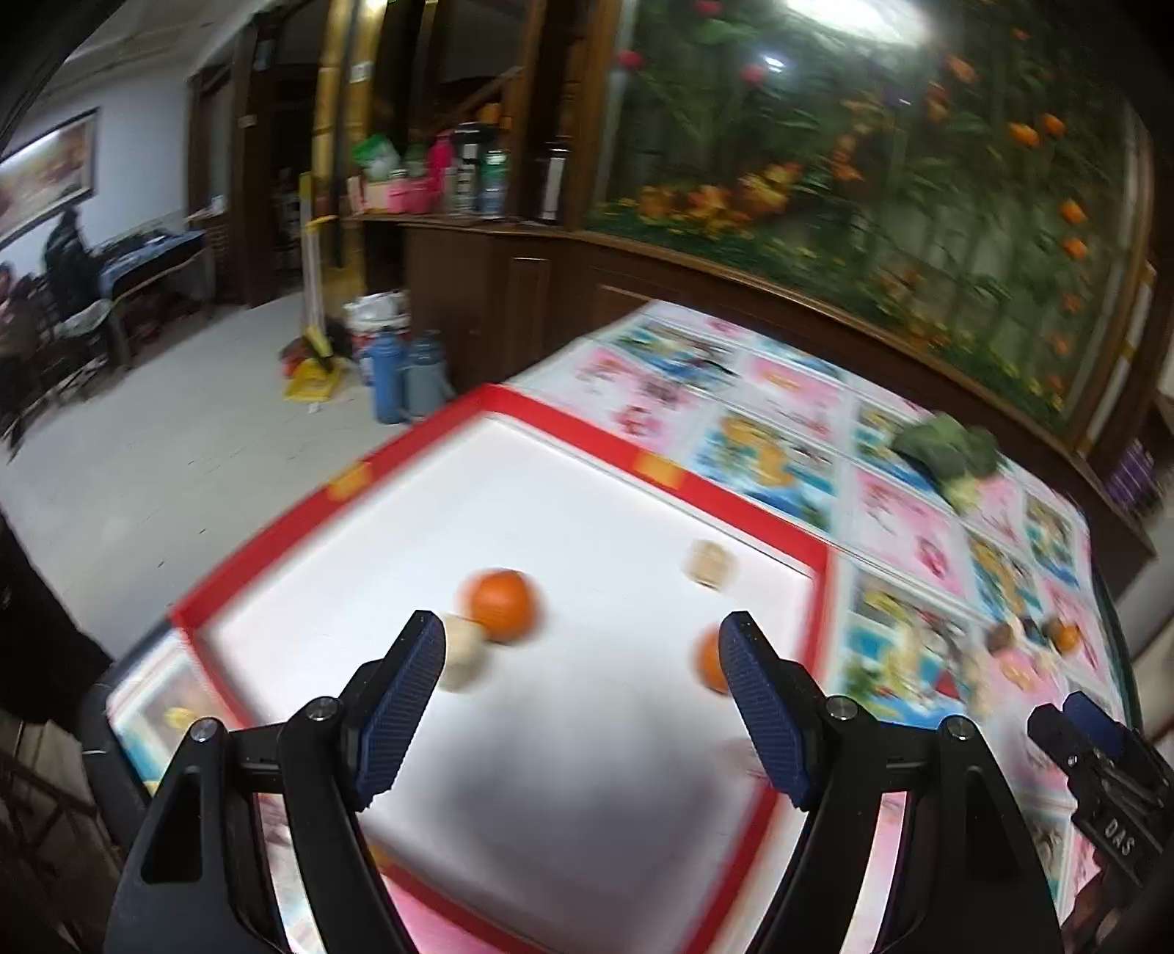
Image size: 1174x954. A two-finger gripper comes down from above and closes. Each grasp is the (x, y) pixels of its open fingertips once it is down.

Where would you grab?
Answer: [[674, 553], [739, 589]]

